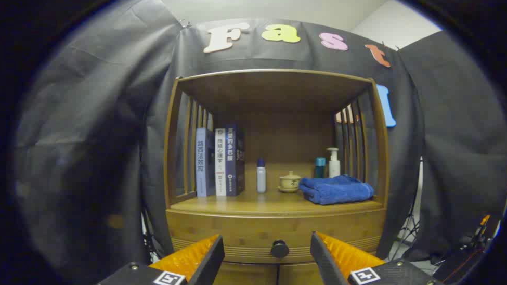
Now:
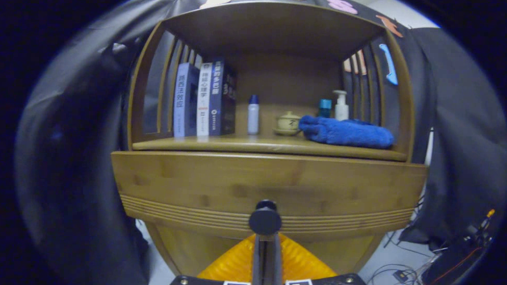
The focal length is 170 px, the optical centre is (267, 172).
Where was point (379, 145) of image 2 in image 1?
[361, 199]
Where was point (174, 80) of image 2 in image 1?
[194, 144]
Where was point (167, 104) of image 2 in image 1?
[189, 166]
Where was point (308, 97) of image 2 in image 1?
[305, 151]
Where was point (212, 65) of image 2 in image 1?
[225, 132]
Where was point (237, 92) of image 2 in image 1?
[245, 153]
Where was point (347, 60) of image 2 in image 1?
[338, 113]
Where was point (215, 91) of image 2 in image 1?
[229, 158]
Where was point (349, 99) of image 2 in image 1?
[340, 151]
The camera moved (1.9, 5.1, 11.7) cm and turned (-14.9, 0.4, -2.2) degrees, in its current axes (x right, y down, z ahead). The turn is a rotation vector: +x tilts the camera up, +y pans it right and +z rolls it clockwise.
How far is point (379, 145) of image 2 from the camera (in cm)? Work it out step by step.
Match in image 1: (361, 199)
Lens distortion: too large to triangulate
Estimated depth ≈ 28.3 cm
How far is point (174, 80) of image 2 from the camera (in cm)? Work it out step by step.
Match in image 1: (194, 144)
Lens distortion: too large to triangulate
Estimated depth ≈ 33.8 cm
